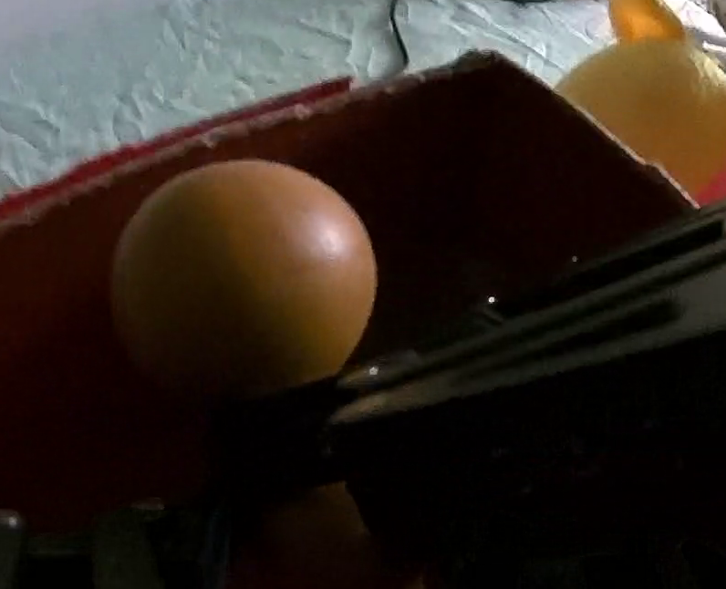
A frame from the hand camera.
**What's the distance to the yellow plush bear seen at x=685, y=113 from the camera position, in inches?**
9.0 in

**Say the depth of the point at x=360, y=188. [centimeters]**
22.1 cm

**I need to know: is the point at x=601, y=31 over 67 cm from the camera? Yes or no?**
No

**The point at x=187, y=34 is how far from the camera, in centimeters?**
46.7 cm

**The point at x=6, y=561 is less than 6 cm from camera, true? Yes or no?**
No

